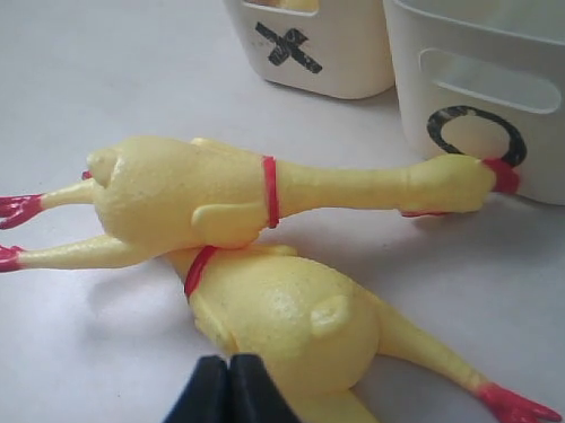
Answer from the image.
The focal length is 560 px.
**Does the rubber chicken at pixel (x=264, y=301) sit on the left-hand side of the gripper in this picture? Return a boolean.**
False

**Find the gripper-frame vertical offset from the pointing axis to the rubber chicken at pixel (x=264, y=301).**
Down 0.068 meters.

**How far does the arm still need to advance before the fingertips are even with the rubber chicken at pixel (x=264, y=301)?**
Roughly 0.187 meters.

